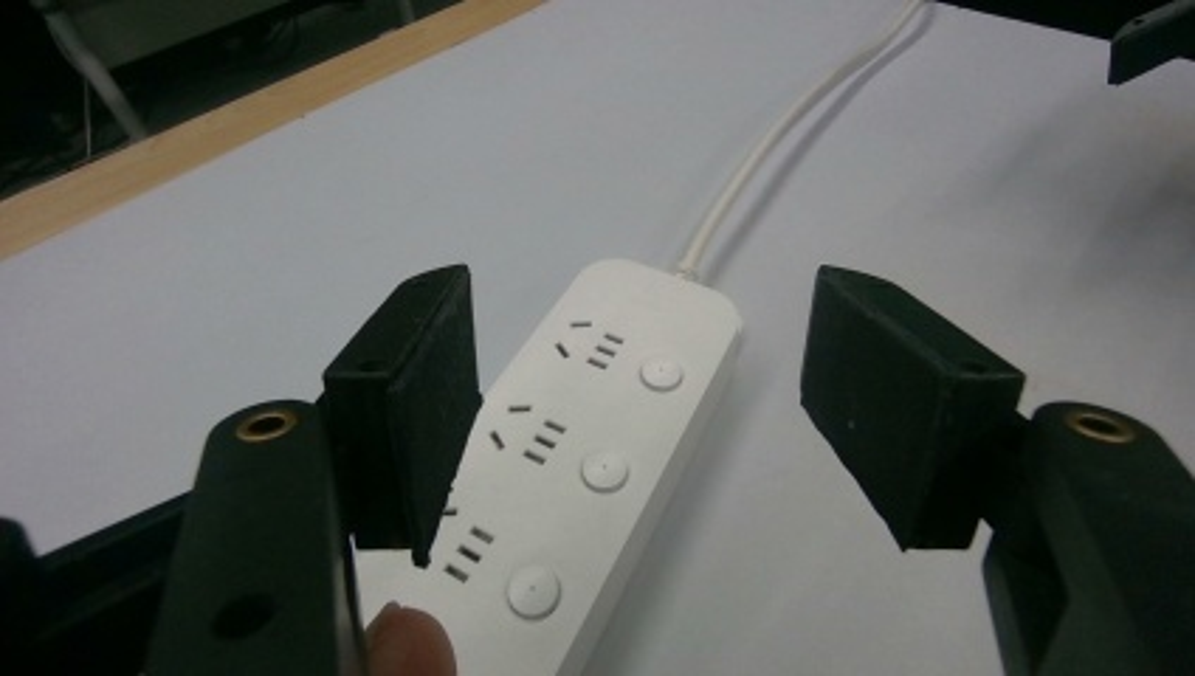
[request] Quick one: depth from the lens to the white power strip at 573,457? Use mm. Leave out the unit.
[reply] 199
